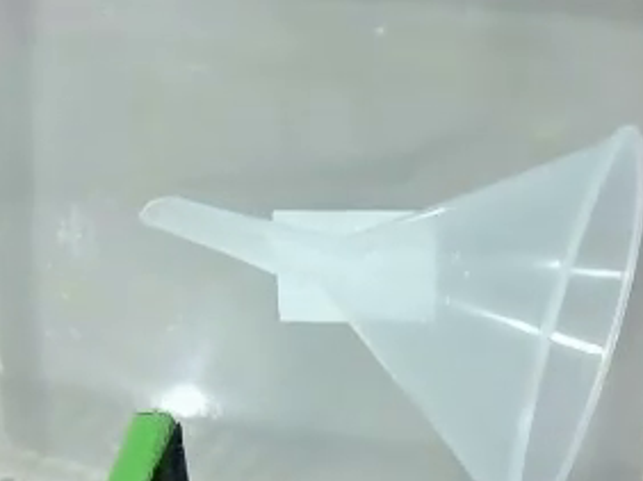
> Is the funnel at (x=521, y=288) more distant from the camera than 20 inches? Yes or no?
no
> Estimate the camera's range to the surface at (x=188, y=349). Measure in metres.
roughly 0.270 metres
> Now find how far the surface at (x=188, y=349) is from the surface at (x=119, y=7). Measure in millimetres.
roughly 113 millimetres
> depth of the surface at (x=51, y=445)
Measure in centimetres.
roughly 29.4 centimetres
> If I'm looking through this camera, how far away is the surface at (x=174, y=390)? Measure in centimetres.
roughly 27.5 centimetres
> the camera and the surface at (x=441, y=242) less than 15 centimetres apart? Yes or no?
no
